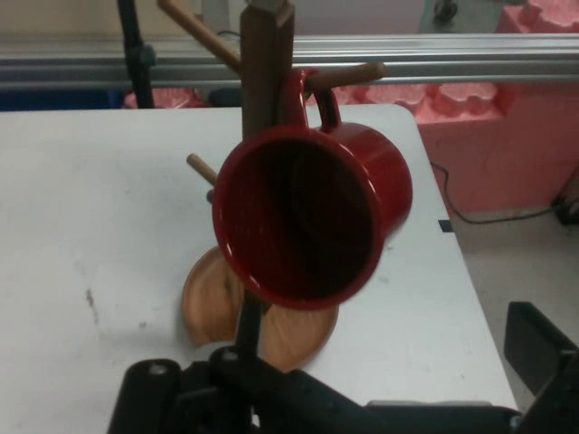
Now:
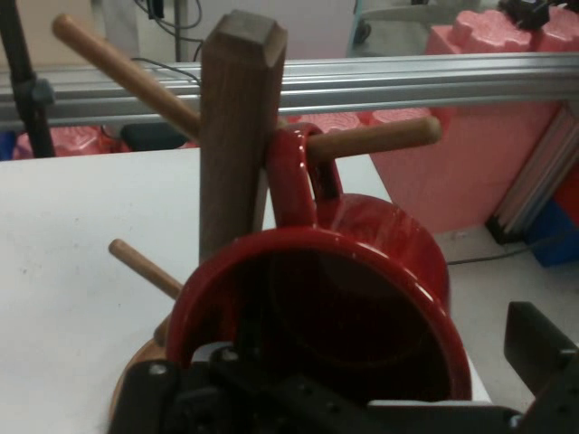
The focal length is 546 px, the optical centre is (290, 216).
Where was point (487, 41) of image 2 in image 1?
[554, 21]
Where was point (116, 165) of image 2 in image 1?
[201, 117]
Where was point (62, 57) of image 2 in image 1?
[165, 28]
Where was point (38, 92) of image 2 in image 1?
[144, 56]
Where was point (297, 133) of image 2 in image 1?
[302, 72]
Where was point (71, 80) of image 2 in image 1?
[170, 48]
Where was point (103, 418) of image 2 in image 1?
[178, 298]
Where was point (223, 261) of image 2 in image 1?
[248, 145]
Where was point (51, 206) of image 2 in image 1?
[149, 146]
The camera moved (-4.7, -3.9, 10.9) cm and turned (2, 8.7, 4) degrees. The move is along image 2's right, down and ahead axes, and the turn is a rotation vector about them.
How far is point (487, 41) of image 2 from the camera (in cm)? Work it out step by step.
Same point in image 1: (554, 21)
Lens distortion: small
With the camera's turn undone = (554, 21) rotated by (-2, -8.7, -4) degrees = (443, 39)
Parallax in x = 443 - 487 = -44 px
Pixels from centre = 443 - 290 = 153 px
Depth = (focal length * move right - pixels from centre * move ahead) / parallax = (546 * (-4.7) - 153 * 10.9) / (-44) = (-2566.2 - 1667.7) / (-44) = -4233.9 / (-44) = 96.2 cm
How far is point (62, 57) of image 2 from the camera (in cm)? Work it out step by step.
Same point in image 1: (165, 28)
Lens distortion: small
With the camera's turn undone = (165, 28) rotated by (-2, -8.7, -4) degrees = (63, 53)
Parallax in y = 53 - 57 = -4 px, too small to triangulate
Estimated depth: about 78.3 cm
